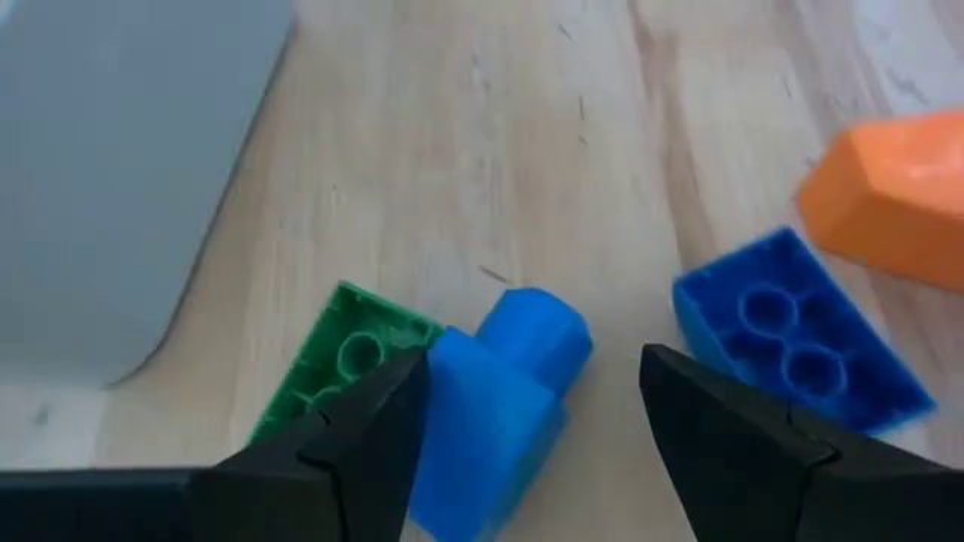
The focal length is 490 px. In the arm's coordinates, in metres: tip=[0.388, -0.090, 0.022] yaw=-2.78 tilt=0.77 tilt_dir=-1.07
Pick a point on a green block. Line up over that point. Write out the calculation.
Green block: pixel (339, 362)
Going straight down, the gripper lands at: (532, 367)
Error right in the picture: about -0.050 m
Error up in the picture: about 0.004 m
Picture right, in the arm's axes = (cos(yaw), sin(yaw)) = (cos(-2.78), sin(-2.78)) = (-0.935, -0.354)
Picture up, in the arm's axes = (-sin(yaw), cos(yaw)) = (0.354, -0.935)
Move = error right * picture right + error up * picture up = -0.050 * (-0.935, -0.354) + 0.004 * (0.354, -0.935) = (0.048, 0.014) m
New position = tip + move = (0.388, -0.090) + (0.048, 0.014) = (0.436, -0.076) m
Distance to move = sqrt(0.048^2 + 0.014^2) = 0.050 m
Lined up before the move (within 0.02 m)? 0.050 >= 0.02, so no
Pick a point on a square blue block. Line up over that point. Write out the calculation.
Square blue block: pixel (799, 347)
Going straight down, the gripper lands at: (532, 367)
Error right in the picture: about 0.062 m
Error up in the picture: about 0.003 m
Picture right, in the arm's axes = (cos(yaw), sin(yaw)) = (cos(-2.78), sin(-2.78)) = (-0.935, -0.354)
Picture up, in the arm's axes = (-sin(yaw), cos(yaw)) = (0.354, -0.935)
Move = error right * picture right + error up * picture up = 0.062 * (-0.935, -0.354) + 0.003 * (0.354, -0.935) = (-0.057, -0.025) m
New position = tip + move = (0.388, -0.090) + (-0.057, -0.025) = (0.331, -0.115) m
Distance to move = sqrt((-0.057)^2 + (-0.025)^2) = 0.062 m
Lined up before the move (within 0.02 m)? 0.062 >= 0.02, so no
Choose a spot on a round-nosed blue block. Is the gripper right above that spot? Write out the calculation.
Round-nosed blue block: pixel (505, 384)
Going straight down, the gripper lands at: (532, 367)
Error right in the picture: about -0.006 m
Error up in the picture: about -0.005 m
Picture right, in the arm's axes = (cos(yaw), sin(yaw)) = (cos(-2.78), sin(-2.78)) = (-0.935, -0.354)
Picture up, in the arm's axes = (-sin(yaw), cos(yaw)) = (0.354, -0.935)
Move = error right * picture right + error up * picture up = -0.006 * (-0.935, -0.354) + (-0.005) * (0.354, -0.935) = (0.004, 0.007) m
New position = tip + move = (0.388, -0.090) + (0.004, 0.007) = (0.392, -0.083) m
Distance to move = sqrt(0.004^2 + 0.007^2) = 0.008 m
Lined up (within 0.02 m)? 0.008 < 0.02, so yes
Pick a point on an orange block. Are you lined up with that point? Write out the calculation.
Orange block: pixel (889, 188)
Going straight down, the gripper lands at: (532, 367)
Error right in the picture: about 0.083 m
Error up in the picture: about 0.035 m
Picture right, in the arm's axes = (cos(yaw), sin(yaw)) = (cos(-2.78), sin(-2.78)) = (-0.935, -0.354)
Picture up, in the arm's axes = (-sin(yaw), cos(yaw)) = (0.354, -0.935)
Move = error right * picture right + error up * picture up = 0.083 * (-0.935, -0.354) + 0.035 * (0.354, -0.935) = (-0.065, -0.062) m
New position = tip + move = (0.388, -0.090) + (-0.065, -0.062) = (0.323, -0.152) m
Distance to move = sqrt((-0.065)^2 + (-0.062)^2) = 0.090 m
Lined up (within 0.02 m)? 0.090 >= 0.02, so no
